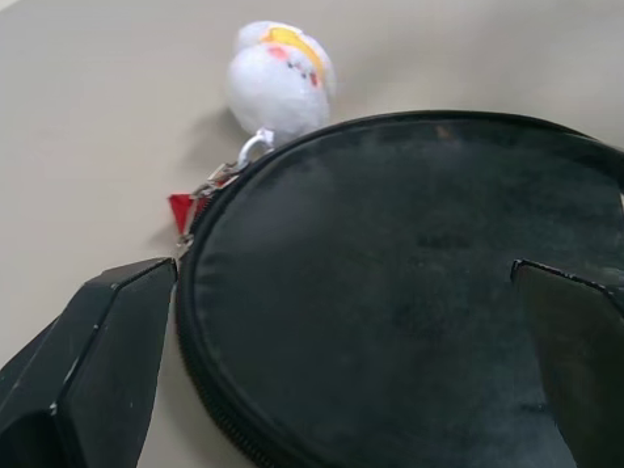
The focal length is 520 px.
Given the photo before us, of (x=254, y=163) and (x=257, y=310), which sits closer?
(x=257, y=310)

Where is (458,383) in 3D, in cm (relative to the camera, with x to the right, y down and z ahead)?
(4.1, 4.3, 14.8)

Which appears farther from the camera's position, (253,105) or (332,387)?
(253,105)

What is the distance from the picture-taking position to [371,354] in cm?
15.8

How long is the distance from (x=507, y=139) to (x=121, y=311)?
19.4 centimetres

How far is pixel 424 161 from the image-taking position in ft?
0.726

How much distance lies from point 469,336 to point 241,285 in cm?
7.6

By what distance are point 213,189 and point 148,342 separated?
148mm

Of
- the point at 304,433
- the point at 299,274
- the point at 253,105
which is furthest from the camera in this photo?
the point at 253,105

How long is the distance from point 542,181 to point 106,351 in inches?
7.36

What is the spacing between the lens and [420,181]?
214mm

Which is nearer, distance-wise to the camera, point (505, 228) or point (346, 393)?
point (346, 393)

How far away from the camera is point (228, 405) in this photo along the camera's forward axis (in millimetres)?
148

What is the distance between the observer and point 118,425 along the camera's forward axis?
0.231ft

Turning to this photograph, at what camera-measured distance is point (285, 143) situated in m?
0.250

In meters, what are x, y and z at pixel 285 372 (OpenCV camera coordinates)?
(-0.008, 0.041, 0.154)

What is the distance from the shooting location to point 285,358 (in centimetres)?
15.7

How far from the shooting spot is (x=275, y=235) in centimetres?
19.5

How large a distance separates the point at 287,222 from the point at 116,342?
0.132 metres

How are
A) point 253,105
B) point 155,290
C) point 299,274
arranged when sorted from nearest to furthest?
point 155,290 → point 299,274 → point 253,105

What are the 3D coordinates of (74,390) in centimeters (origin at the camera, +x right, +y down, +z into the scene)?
(-2.8, 1.8, 6.0)

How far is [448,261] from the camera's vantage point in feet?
0.601

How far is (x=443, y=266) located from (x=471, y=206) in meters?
0.034
